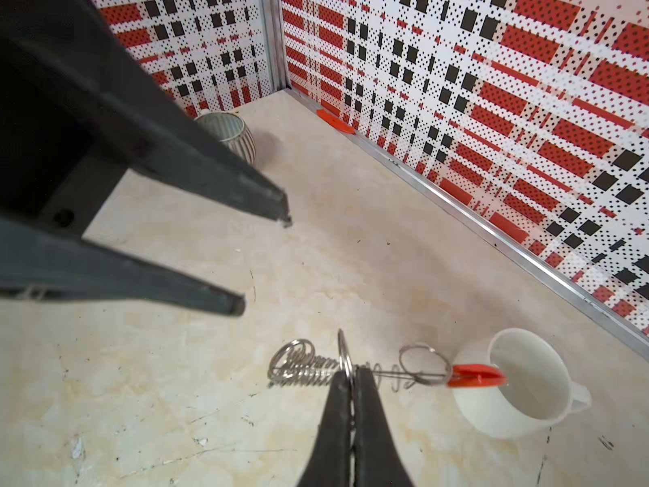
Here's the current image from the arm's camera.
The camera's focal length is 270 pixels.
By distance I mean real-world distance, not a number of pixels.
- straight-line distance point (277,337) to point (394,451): 0.31 metres
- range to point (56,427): 0.31 metres
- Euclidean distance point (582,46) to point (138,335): 0.61 metres
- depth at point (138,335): 0.36 metres
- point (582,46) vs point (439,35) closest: point (582,46)
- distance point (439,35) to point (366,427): 0.50 metres
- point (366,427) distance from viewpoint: 0.07 metres
